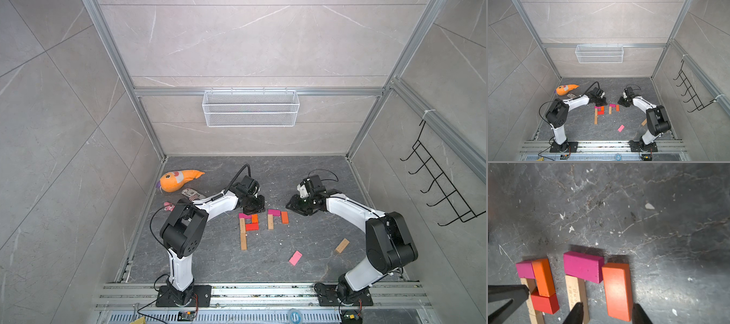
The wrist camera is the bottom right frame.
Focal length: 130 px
[request] distance gripper fingertips→the smooth orange brick at [617, 292]? In millimeters, please.
[reply] 54
